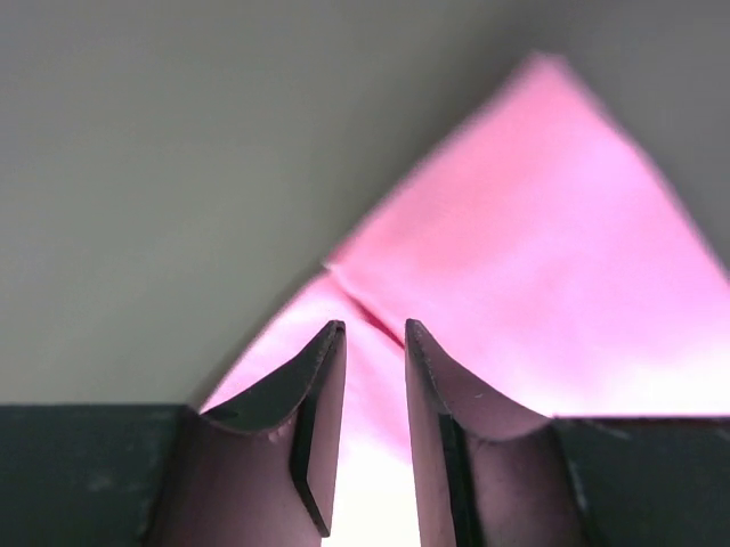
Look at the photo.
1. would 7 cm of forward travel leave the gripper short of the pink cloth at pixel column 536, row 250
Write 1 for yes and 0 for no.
0
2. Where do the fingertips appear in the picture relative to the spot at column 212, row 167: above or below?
below
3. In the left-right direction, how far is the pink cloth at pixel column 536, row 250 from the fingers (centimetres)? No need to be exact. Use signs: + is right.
6
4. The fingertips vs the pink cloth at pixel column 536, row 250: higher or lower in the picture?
lower
